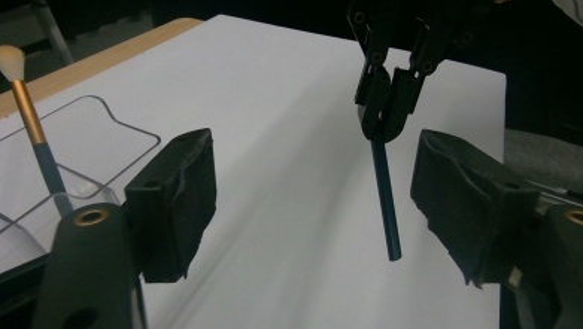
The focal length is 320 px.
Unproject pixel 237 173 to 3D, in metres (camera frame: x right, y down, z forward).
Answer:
(-0.050, 0.008, 0.304)

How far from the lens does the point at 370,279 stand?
0.23 meters

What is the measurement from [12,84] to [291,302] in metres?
0.21

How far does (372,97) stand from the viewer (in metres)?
0.18

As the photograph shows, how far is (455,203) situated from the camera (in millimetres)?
84

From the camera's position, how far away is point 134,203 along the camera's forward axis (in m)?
0.07

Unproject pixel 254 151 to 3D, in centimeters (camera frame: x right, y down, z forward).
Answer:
(-3.8, -1.4, 32.8)

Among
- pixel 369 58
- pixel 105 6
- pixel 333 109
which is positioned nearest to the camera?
pixel 369 58

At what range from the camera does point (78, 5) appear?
207.8 cm

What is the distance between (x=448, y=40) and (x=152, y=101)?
0.34m

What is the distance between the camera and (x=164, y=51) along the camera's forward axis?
1.643ft

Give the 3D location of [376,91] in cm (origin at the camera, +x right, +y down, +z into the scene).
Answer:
(4.7, -4.0, 17.8)

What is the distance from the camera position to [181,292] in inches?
8.56

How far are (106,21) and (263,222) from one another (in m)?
2.62

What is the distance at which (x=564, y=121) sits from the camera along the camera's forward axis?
356 mm

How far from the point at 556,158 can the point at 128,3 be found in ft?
9.08

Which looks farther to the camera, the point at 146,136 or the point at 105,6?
the point at 105,6

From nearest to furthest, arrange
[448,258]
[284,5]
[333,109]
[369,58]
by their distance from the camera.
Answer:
[369,58] → [448,258] → [333,109] → [284,5]

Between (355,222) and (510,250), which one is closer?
(510,250)

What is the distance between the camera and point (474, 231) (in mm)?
78

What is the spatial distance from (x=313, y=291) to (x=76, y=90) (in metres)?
0.39

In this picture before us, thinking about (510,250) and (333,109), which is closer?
(510,250)

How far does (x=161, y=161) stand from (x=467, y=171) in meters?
0.08
